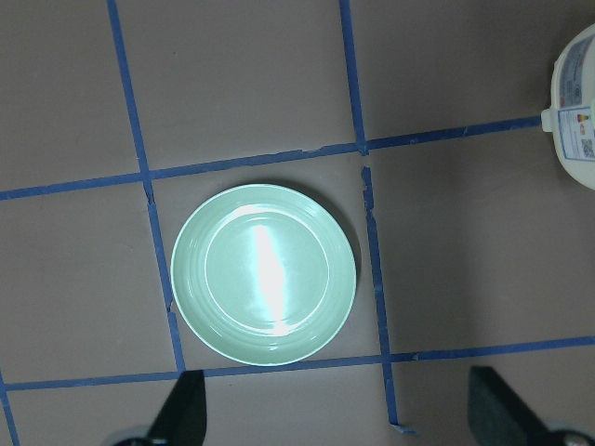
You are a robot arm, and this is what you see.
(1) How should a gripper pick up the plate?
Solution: Grip it gently by the rim.
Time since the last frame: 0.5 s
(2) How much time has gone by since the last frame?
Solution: 0.5 s have gone by since the last frame.
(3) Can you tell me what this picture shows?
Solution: A pale green plate lies on a grey surface marked with a grid of blue lines, with a white rounded object at the right edge and dark gripper parts at the bottom.
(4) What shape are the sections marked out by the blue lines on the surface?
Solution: They are roughly rectangular.
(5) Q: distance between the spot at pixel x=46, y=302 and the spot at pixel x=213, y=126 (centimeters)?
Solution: 29.5 centimetres
